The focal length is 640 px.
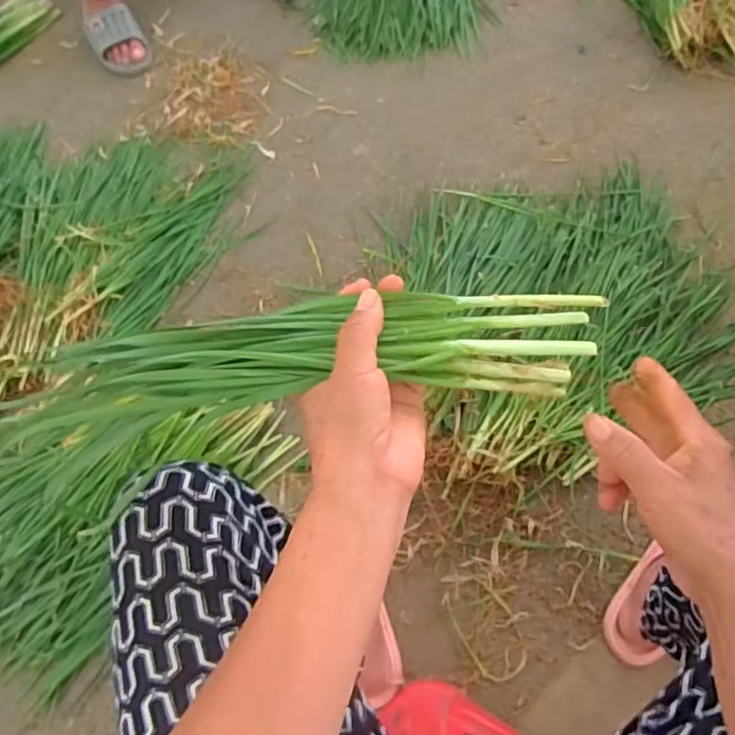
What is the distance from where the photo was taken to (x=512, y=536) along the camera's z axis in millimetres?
840

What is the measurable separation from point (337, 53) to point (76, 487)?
0.893 meters

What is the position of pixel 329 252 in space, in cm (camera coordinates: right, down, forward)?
(-5.8, -19.2, 103.6)

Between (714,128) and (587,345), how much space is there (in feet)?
3.009

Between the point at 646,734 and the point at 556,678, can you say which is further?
the point at 556,678

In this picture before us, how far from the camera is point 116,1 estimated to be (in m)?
1.236

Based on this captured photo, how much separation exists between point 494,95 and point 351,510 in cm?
102.7

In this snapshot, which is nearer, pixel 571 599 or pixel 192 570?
pixel 192 570

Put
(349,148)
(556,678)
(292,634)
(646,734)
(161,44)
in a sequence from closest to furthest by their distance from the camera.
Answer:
(292,634) < (646,734) < (556,678) < (349,148) < (161,44)

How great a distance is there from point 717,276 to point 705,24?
19.62 inches

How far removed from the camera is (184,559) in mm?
481

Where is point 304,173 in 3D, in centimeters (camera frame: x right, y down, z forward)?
(-10.7, -34.4, 110.4)

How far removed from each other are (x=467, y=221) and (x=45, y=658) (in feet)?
2.747

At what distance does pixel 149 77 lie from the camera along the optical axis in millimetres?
1224

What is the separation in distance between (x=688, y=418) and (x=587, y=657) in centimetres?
54.0

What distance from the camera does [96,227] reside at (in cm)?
106.9

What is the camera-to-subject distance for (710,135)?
3.343ft

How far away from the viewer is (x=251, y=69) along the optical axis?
121.2 centimetres

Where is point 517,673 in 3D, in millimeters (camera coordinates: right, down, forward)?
(185, 364, 792)

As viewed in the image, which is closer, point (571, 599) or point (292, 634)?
point (292, 634)

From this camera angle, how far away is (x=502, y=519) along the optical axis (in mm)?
844

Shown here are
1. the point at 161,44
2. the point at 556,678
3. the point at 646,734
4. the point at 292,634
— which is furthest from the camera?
the point at 161,44

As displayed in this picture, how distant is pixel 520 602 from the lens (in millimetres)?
815
